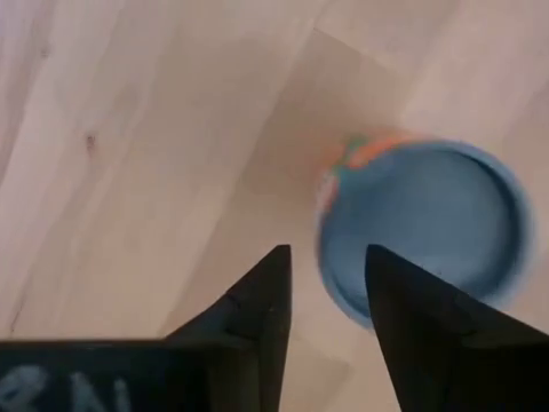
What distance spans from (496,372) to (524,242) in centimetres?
8.1

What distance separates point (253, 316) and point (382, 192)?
6.2 cm

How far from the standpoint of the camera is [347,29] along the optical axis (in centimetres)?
14.5

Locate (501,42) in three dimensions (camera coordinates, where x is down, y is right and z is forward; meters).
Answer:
(-0.066, 0.092, 0.143)

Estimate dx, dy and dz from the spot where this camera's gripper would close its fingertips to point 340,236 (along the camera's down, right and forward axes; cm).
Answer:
(-0.9, 0.4, 0.6)

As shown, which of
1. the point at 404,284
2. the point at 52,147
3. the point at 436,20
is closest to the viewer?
the point at 404,284

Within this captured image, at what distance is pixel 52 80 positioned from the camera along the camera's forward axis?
15.6cm

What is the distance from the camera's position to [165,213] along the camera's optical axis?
0.552 ft

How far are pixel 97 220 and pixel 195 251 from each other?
46 mm

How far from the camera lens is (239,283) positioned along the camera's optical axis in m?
0.080

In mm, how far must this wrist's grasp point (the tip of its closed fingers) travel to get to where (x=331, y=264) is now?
8

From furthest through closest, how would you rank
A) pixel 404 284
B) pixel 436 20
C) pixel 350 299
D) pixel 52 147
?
pixel 52 147, pixel 436 20, pixel 350 299, pixel 404 284

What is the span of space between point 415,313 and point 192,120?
120 mm

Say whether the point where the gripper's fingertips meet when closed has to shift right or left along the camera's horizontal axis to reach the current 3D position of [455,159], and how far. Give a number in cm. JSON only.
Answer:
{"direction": "right", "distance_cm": 3.7}

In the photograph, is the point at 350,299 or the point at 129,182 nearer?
the point at 350,299

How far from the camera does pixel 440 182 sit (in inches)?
4.24

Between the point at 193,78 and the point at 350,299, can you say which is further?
the point at 193,78

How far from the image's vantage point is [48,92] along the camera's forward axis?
15.8cm

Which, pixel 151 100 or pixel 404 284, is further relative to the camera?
pixel 151 100

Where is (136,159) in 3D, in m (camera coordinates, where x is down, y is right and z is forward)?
(-0.020, -0.059, 0.163)

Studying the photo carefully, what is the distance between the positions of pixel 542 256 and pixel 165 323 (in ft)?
0.598

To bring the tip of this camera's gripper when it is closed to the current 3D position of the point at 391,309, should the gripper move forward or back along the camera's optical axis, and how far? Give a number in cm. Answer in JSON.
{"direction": "back", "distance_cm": 2.6}

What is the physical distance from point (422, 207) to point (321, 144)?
0.193 feet

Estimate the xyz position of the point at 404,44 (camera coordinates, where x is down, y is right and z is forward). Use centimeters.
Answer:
(-6.5, 5.2, 14.5)

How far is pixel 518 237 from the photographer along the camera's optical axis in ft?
0.366

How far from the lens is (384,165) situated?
10.7 cm

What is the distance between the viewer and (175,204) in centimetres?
16.7
